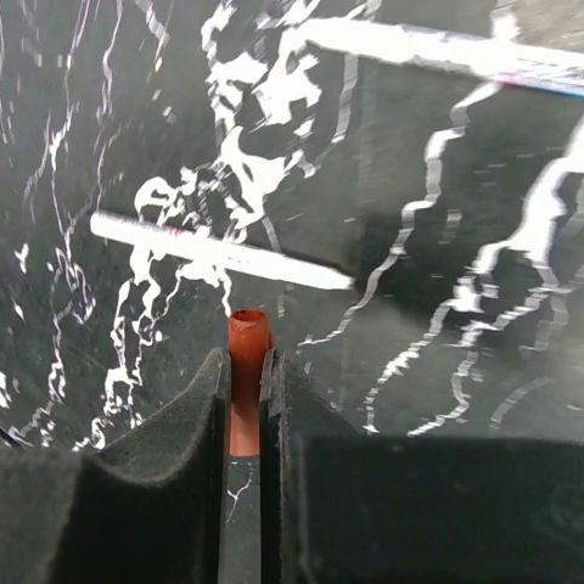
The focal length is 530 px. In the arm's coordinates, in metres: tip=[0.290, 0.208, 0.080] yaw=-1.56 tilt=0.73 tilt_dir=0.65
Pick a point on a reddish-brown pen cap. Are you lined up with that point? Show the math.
Reddish-brown pen cap: pixel (250, 337)
Spot straight below the gripper: (252, 358)
Gap right in the picture ≈ 0.000 m
Gap up in the picture ≈ 0.007 m
Picture right, in the arm's axes = (cos(yaw), sin(yaw)) = (cos(-1.56), sin(-1.56)) = (0.011, -1.000)
Picture up, in the arm's axes = (-sin(yaw), cos(yaw)) = (1.000, 0.011)
Move = gap right × picture right + gap up × picture up = 0.000 × (0.011, -1.000) + 0.007 × (1.000, 0.011) = (0.007, 0.000) m
Target = tip + move = (0.290, 0.208) + (0.007, 0.000) = (0.297, 0.208) m
Length of the move = √(0.007² + 0.000²) = 0.007 m
Lined up (within 0.02 m)? 0.007 < 0.02, so yes
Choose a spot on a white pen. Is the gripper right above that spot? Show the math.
White pen: pixel (257, 262)
Spot straight below the gripper: (252, 358)
Gap right in the picture ≈ -0.032 m
Gap up in the picture ≈ 0.011 m
Picture right, in the arm's axes = (cos(yaw), sin(yaw)) = (cos(-1.56), sin(-1.56)) = (0.011, -1.000)
Picture up, in the arm's axes = (-sin(yaw), cos(yaw)) = (1.000, 0.011)
Move = gap right × picture right + gap up × picture up = -0.032 × (0.011, -1.000) + 0.011 × (1.000, 0.011) = (0.011, 0.032) m
Target = tip + move = (0.290, 0.208) + (0.011, 0.032) = (0.301, 0.240) m
Length of the move = √(0.011² + 0.032²) = 0.034 m
Lined up (within 0.02 m)? 0.034 ≥ 0.02, so no
